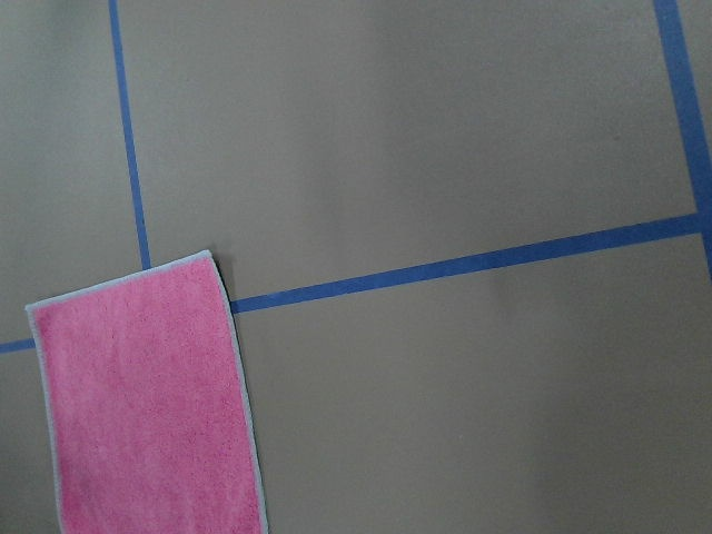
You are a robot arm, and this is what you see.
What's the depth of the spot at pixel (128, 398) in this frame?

That's 444 millimeters.

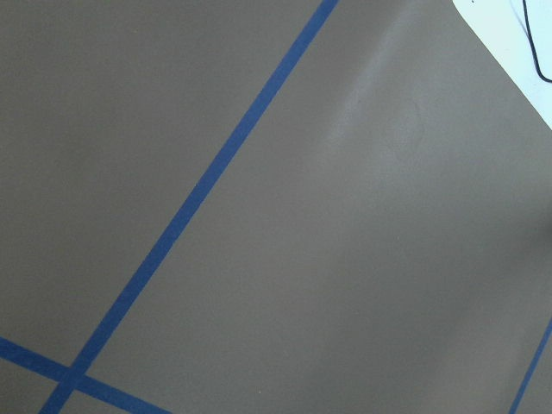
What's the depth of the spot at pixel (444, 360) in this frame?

That's 371 millimeters.

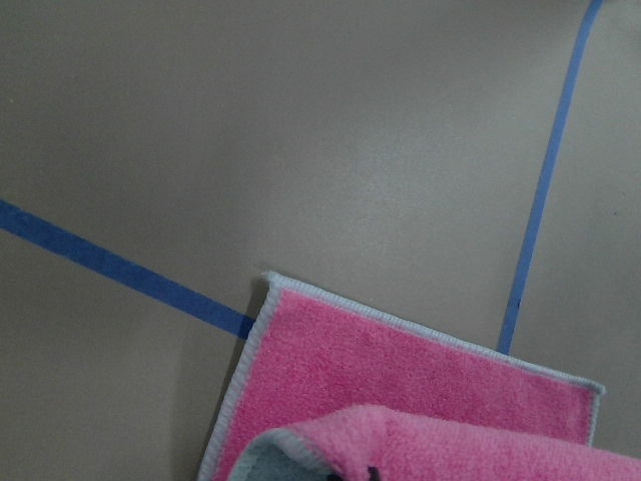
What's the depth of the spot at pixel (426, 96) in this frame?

That's 285 millimeters.

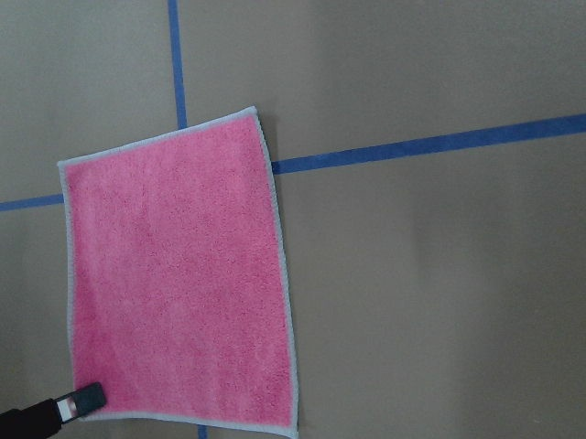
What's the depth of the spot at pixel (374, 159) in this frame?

That's 266 millimeters.

